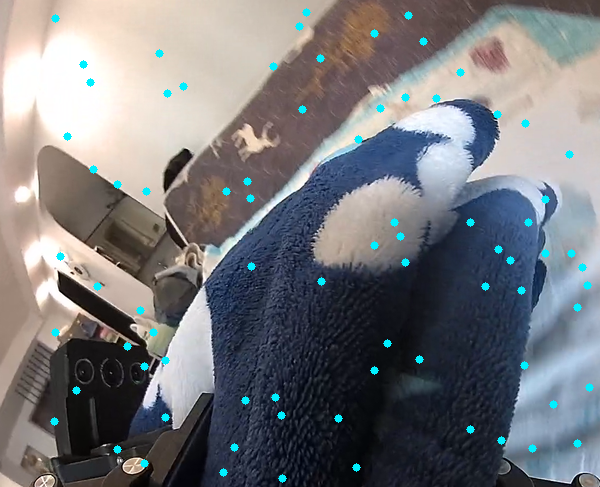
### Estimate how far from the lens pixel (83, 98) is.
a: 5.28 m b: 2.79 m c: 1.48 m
c

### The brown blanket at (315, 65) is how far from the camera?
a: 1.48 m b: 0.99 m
b

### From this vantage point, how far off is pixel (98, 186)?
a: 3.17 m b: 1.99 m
a

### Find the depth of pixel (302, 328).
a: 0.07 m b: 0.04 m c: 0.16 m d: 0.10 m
a

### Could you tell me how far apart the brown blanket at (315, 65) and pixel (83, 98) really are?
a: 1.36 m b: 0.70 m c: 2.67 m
a

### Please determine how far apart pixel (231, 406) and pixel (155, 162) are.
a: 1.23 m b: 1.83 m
b

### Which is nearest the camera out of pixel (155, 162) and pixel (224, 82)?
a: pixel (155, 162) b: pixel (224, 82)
b

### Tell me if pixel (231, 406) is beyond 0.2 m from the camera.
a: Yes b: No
b

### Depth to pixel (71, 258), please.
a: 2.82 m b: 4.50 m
a

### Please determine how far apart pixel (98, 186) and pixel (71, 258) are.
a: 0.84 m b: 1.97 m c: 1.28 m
a

